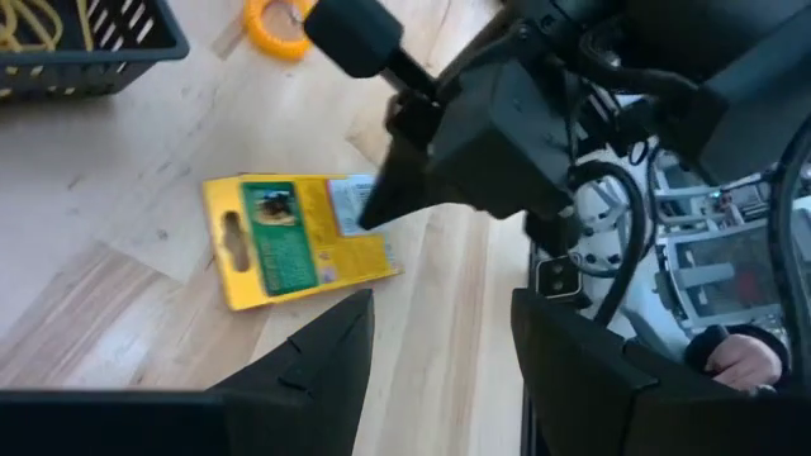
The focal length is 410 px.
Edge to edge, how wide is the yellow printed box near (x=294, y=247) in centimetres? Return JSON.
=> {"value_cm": 8.7}
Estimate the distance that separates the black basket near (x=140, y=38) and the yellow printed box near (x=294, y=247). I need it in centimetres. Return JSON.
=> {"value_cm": 11.9}
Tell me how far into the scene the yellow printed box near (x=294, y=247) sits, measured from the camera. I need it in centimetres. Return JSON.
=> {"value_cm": 22.9}
